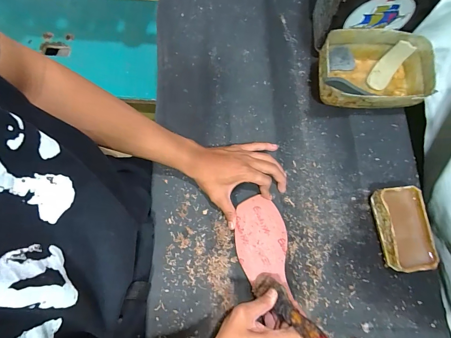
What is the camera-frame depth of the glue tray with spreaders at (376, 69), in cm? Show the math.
Edges: (318, 69), (435, 69)
Real size parallel to the image plane: about 20.6 cm
Apparent size = 435 - 318 = 117 px
Focal length: about 290 px
Depth = focal length * real size / apparent size = 290 * 20.6 / 117 = 51.1 cm
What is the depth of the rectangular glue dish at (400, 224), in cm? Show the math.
Edges: (393, 187), (415, 272)
Real size parallel to the image plane: about 13.9 cm
Apparent size = sqrt((415 - 393)^2 + (272 - 187)^2) = 88 px
Depth = focal length * real size / apparent size = 290 * 13.9 / 88 = 45.8 cm
